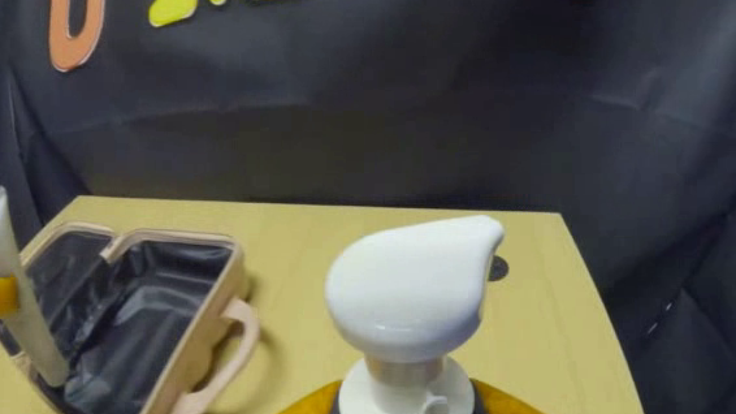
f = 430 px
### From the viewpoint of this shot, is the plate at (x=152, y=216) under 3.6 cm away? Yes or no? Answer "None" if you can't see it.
None

